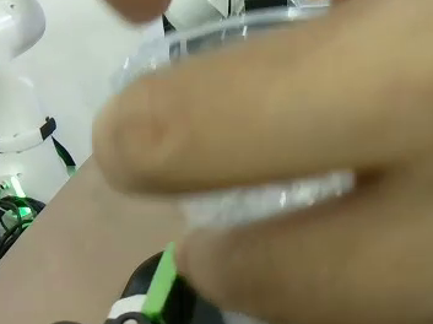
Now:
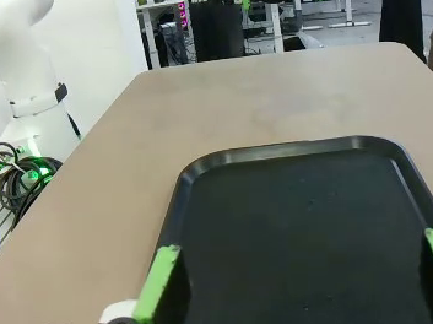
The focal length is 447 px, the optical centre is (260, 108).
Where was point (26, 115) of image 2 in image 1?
[9, 152]
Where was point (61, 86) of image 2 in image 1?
[50, 121]
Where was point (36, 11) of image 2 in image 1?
[20, 42]
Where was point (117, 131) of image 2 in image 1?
[89, 191]
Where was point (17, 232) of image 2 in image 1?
out of view
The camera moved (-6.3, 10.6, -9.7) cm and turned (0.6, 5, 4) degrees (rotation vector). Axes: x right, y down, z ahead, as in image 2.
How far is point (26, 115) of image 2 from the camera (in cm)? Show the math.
Same point in image 1: (9, 152)
Lens distortion: too large to triangulate
Depth: about 78.1 cm
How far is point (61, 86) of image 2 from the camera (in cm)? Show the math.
Same point in image 1: (50, 121)
Lens distortion: too large to triangulate
Depth: about 84.5 cm
